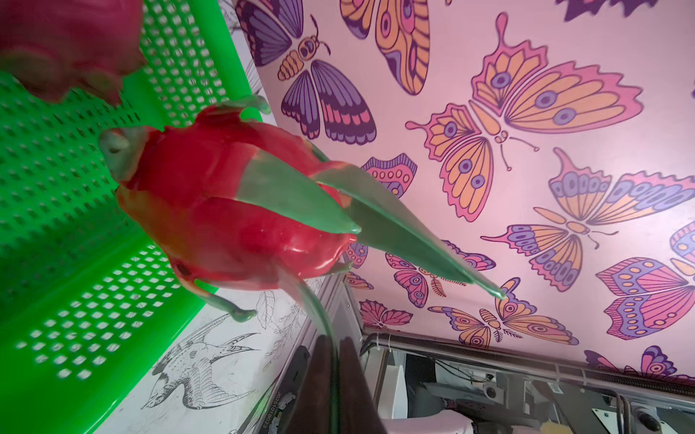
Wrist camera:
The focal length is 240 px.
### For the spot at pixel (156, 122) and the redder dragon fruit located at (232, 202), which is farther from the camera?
the spot at pixel (156, 122)

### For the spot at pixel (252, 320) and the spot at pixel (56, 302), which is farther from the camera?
the spot at pixel (252, 320)

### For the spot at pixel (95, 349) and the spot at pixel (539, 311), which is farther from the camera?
the spot at pixel (539, 311)

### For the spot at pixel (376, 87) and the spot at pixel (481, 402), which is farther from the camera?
the spot at pixel (481, 402)

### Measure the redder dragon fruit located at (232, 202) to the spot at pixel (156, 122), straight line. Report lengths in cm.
approximately 20.2 cm

